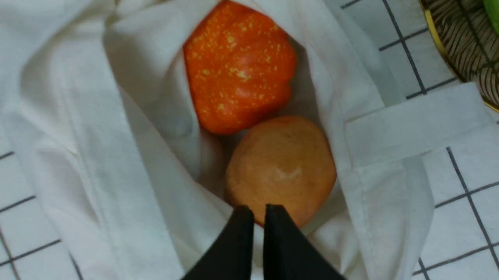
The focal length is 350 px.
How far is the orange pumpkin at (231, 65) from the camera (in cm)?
20.9
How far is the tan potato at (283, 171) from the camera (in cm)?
20.0
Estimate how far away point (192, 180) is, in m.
0.186
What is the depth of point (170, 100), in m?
0.208
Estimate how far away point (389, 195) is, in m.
0.167
